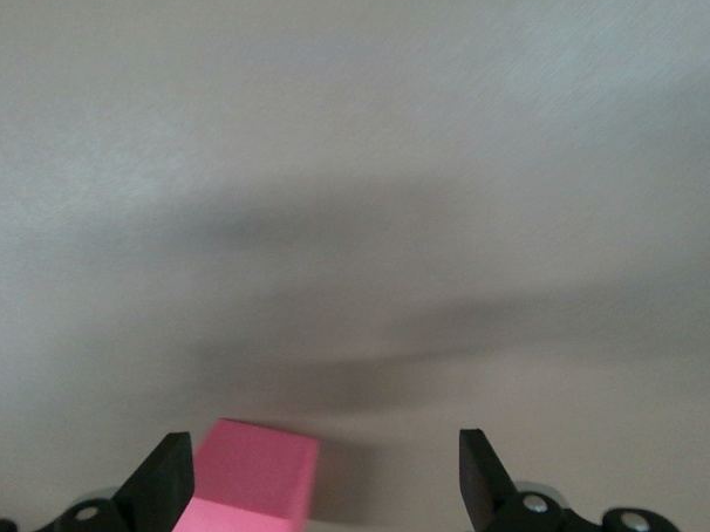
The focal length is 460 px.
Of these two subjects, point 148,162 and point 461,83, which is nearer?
point 461,83

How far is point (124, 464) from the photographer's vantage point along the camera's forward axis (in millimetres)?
281

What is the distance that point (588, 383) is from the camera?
0.224 m

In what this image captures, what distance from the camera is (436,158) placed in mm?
207

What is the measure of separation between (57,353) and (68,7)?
0.185m

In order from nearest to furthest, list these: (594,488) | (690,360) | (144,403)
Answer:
(690,360) < (594,488) < (144,403)

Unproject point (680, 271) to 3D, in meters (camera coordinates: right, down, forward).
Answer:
(0.149, 0.002, 0.205)

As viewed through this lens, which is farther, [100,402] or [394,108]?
[100,402]

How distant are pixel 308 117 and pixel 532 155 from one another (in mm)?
103

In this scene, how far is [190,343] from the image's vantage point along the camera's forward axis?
9.88 inches

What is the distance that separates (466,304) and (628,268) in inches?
2.96

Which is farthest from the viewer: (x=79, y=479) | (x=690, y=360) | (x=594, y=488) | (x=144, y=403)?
(x=79, y=479)

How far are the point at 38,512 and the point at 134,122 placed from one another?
272mm

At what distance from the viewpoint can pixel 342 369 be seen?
0.793ft

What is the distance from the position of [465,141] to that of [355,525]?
22.6 centimetres

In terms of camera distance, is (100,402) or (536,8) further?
(100,402)

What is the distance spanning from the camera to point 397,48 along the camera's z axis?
198mm

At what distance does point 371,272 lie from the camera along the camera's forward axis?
22.5 cm

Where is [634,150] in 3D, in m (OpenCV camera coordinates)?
(0.121, -0.050, 0.195)

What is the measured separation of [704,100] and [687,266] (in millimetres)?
71

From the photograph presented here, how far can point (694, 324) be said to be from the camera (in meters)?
0.210

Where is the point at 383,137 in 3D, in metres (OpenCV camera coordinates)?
(0.013, -0.059, 0.208)

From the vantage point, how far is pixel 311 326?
23.8cm
